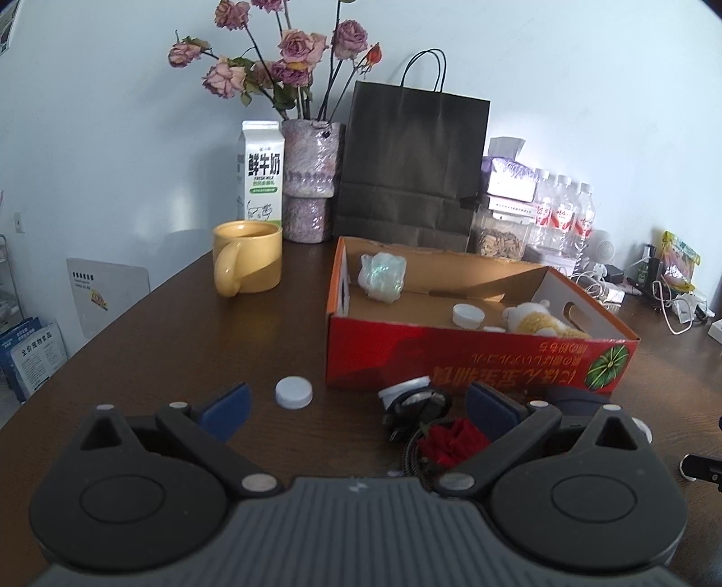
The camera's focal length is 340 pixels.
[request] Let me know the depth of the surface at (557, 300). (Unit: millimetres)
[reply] 432 mm
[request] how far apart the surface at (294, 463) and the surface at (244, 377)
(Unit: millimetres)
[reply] 103 mm
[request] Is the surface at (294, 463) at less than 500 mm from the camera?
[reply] yes
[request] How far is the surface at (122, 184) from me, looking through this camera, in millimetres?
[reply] 739 mm
